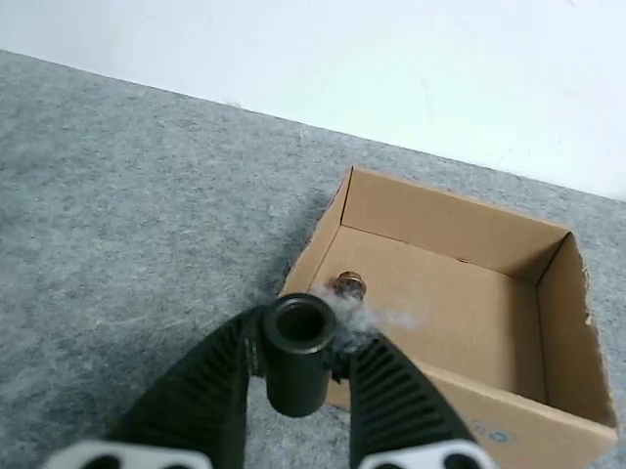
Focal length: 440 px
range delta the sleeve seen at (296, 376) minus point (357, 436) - 2.5 cm
